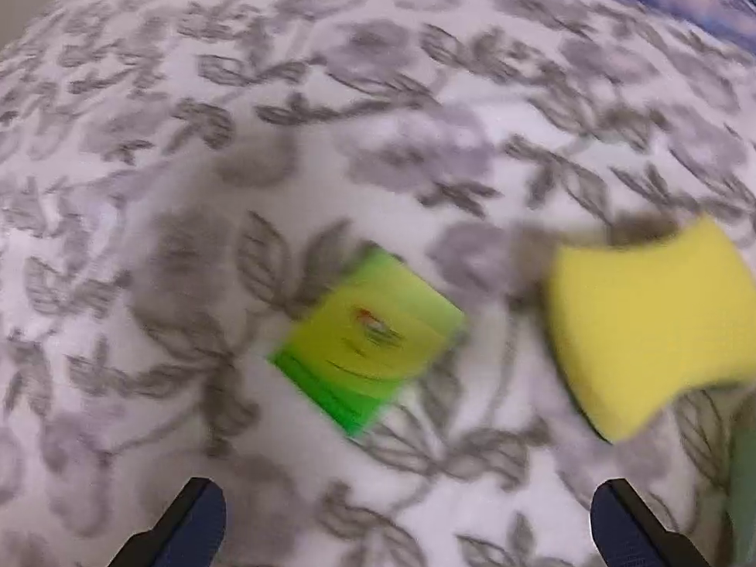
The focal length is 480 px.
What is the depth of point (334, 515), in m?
0.178
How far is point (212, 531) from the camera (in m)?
0.103
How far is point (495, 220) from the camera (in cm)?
21.3
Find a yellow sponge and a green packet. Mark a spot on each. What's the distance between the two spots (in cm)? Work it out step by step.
Yellow sponge: at (654, 321), depth: about 16.2 cm
Green packet: at (383, 325), depth: about 17.6 cm
Gap in the image plane: about 10.2 cm
Depth gap = 17.6 - 16.2 = 1.4 cm
Straight-line distance = sqrt(gap in the image plane^2 + depth gap^2) = sqrt(10.2^2 + 1.4^2) = 10.3 cm
